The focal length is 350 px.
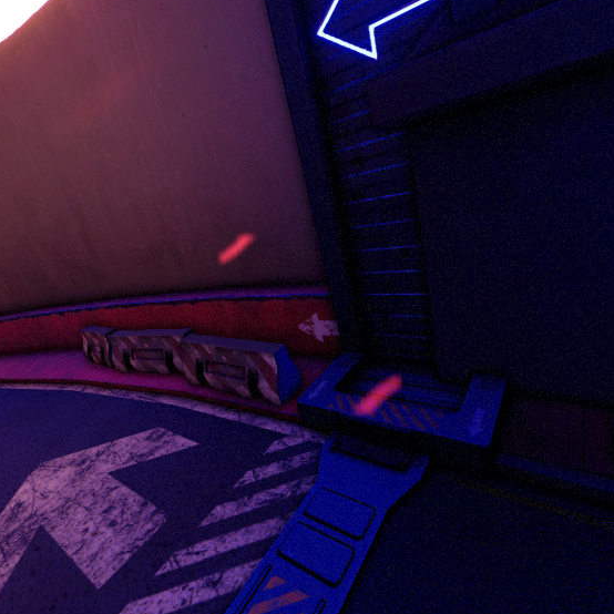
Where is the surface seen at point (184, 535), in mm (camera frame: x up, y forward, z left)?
(-2598, 3950, 1395)

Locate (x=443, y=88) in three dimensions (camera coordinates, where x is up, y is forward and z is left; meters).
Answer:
(2.09, 3.46, -1.30)

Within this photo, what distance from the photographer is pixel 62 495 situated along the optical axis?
16.4 feet

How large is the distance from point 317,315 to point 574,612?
4664mm

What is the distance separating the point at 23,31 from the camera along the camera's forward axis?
7525 millimetres

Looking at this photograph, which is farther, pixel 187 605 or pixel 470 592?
pixel 187 605

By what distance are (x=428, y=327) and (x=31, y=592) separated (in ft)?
18.9

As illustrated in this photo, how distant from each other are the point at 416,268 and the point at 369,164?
1.56 metres

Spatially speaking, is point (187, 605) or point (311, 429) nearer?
point (187, 605)

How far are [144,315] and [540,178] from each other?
859 cm

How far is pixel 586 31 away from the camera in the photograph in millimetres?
2819

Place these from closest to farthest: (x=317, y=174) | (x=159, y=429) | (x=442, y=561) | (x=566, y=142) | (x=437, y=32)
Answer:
(x=442, y=561) → (x=566, y=142) → (x=437, y=32) → (x=317, y=174) → (x=159, y=429)

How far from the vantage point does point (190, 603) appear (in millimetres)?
3263

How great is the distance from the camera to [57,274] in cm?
1059

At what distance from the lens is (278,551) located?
136 inches

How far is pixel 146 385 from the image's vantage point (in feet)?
24.2

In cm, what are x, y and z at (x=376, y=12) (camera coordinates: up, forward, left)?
(331, 406, -77)

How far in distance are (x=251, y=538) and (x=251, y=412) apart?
2.25 m

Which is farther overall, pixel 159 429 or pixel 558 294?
pixel 159 429

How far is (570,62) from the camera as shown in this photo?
2.94 metres

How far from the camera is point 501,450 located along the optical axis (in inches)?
152

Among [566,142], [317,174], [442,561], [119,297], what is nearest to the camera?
[442,561]

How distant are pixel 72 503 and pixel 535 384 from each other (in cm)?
635
